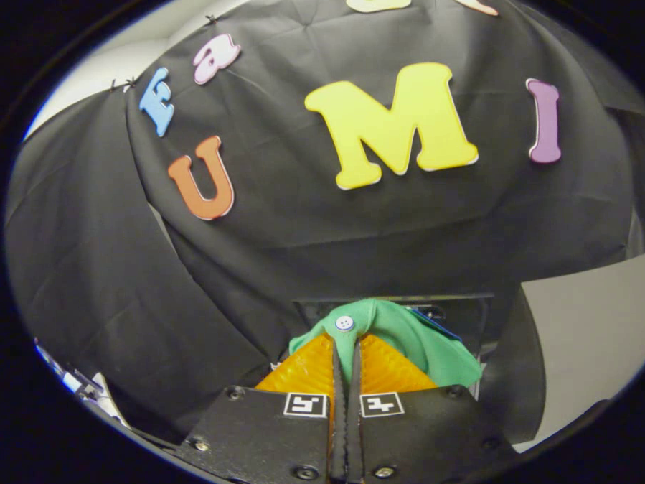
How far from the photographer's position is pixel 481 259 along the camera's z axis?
529mm

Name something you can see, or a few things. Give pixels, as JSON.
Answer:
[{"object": "dark flat rectangular panel", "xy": [465, 311]}, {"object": "green garment", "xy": [415, 332]}, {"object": "small white button", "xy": [345, 322]}]

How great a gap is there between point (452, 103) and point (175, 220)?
0.880m

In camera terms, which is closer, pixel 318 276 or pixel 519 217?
pixel 519 217

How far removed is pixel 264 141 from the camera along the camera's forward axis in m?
0.495

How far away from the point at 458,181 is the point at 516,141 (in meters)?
0.187

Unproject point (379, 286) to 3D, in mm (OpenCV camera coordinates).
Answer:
(173, 158, 680)

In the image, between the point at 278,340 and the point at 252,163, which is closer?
the point at 252,163

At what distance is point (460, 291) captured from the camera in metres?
0.605

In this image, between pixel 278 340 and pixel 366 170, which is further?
pixel 278 340

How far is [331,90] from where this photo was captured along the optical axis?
36.6 cm

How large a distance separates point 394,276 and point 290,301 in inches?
16.42

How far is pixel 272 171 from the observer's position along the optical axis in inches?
21.44

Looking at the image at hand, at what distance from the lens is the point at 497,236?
0.477 m

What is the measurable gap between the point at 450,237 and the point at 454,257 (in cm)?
7.5

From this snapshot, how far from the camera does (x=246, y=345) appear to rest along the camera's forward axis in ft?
3.275

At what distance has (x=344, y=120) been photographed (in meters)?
0.406

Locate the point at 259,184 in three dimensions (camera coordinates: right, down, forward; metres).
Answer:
(-0.169, -0.170, 0.576)
